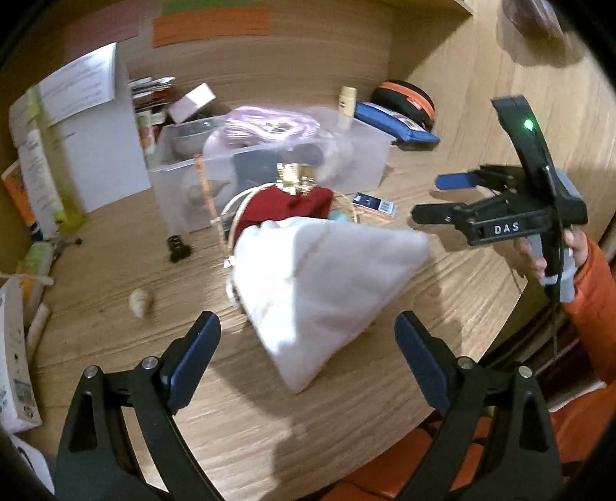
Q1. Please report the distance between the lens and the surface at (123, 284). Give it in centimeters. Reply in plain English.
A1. The distance from the camera to the surface at (123, 284) is 16.0 cm.

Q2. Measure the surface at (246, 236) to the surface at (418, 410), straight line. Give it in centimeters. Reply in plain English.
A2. The actual distance between the surface at (246, 236) and the surface at (418, 410) is close to 15.4 cm.

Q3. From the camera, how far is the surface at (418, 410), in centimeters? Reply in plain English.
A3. The surface at (418, 410) has a depth from the camera of 11.0 cm.

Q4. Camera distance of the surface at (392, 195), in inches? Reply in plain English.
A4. From the viewpoint of this photo, the surface at (392, 195) is 11.3 in away.

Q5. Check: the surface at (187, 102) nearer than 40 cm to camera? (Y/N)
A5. Y

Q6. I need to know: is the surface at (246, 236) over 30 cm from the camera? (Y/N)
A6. N

